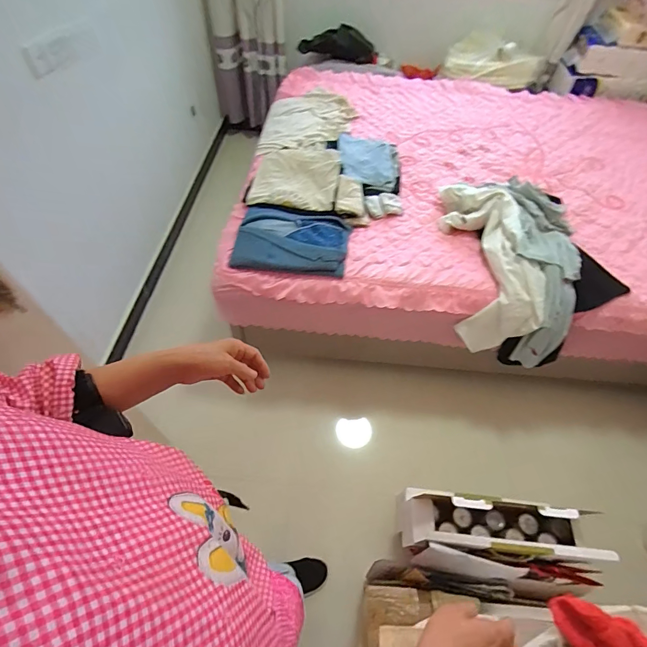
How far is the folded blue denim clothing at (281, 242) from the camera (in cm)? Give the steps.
Endpoints: (236, 235), (348, 245)
True size ~ 36.9 cm
Apparent size = sqrt((348 - 236)**2 + (245 - 235)**2) = 112 px
Focal length ~ 370 px
Distance = focal length * true size / apparent size = 370 * 36.9 / 112 = 121.9 cm
